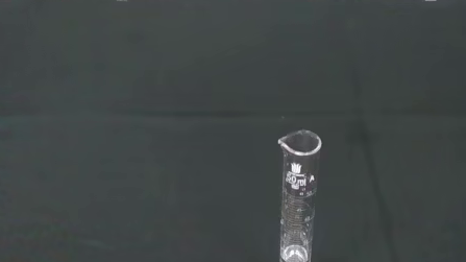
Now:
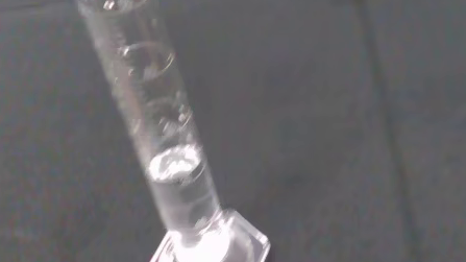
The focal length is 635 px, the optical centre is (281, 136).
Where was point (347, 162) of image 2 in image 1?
[365, 253]
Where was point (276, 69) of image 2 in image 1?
[318, 185]
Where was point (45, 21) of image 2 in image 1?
[157, 127]
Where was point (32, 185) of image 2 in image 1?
[179, 247]
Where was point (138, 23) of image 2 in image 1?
[309, 201]
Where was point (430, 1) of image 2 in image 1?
[408, 150]
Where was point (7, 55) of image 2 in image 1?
[137, 151]
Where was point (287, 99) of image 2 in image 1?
[326, 208]
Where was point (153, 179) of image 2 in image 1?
out of view
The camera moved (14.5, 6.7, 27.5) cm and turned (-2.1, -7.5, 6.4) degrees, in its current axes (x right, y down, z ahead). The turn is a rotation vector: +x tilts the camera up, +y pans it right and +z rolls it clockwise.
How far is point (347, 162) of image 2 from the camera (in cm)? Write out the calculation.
Same point in image 1: (365, 253)
Lens distortion: small
With the camera's turn undone = (365, 253) rotated by (2.1, 7.5, -6.4) degrees = (462, 217)
Parallax in x = 462 − 347 = 115 px
Pixels from centre = 462 − 281 = 181 px
Depth = (focal length × move right − pixels from centre × move ahead) ÷ parallax = (635 × 14.5 − 181 × 27.5) ÷ 115 = (9207.5 − 4977.5) ÷ 115 = 4230 ÷ 115 = 36.8 cm
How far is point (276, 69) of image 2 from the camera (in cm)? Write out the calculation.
Same point in image 1: (318, 185)
Lens distortion: small
With the camera's turn undone = (318, 185) rotated by (2.1, 7.5, -6.4) degrees = (406, 153)
Parallax in x = 406 − 276 = 130 px
Pixels from centre = 406 − 281 = 125 px
Depth = (focal length × move right − pixels from centre × move ahead) ÷ parallax = (635 × 14.5 − 125 × 27.5) ÷ 130 = (9207.5 − 3437.5) ÷ 130 = 5770 ÷ 130 = 44.4 cm
